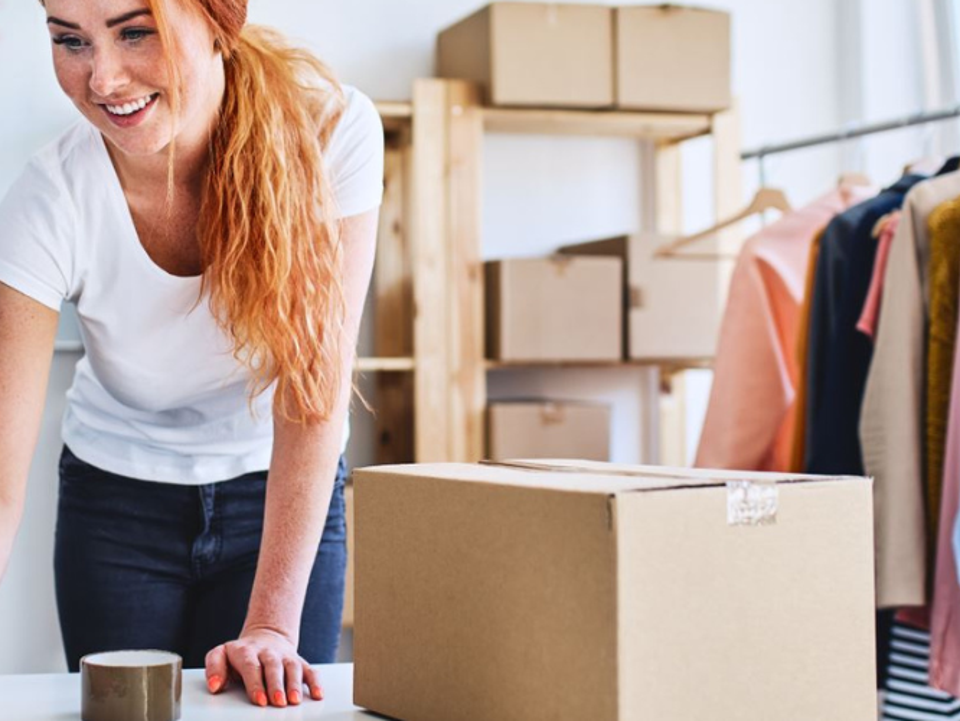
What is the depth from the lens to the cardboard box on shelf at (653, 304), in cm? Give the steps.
Edges: (561, 254), (714, 254)
Real span parallel to the image plane ~ 29.8 cm
Span in pixels = 714 - 561 = 153 px
Focal length ~ 1350 px
Distance from the camera = focal length * real span / span in pixels = 1350 * 29.8 / 153 = 262.9 cm
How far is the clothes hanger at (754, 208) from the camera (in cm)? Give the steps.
Edges: (655, 251), (789, 200)
Real span parallel to the image plane ~ 26.3 cm
Span in pixels = sqrt((789 - 655)**2 + (251 - 200)**2) = 143 px
Distance from the camera = focal length * real span / span in pixels = 1350 * 26.3 / 143 = 248.3 cm
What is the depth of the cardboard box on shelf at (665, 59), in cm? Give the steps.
Edges: (614, 59), (732, 59)
Real span parallel to the image plane ~ 22.7 cm
Span in pixels = 732 - 614 = 118 px
Distance from the camera = focal length * real span / span in pixels = 1350 * 22.7 / 118 = 259.7 cm
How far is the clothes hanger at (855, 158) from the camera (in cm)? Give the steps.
Edges: (853, 138), (853, 186)
Real span parallel to the image plane ~ 8.4 cm
Span in pixels = 186 - 138 = 48 px
Distance from the camera = focal length * real span / span in pixels = 1350 * 8.4 / 48 = 236.2 cm
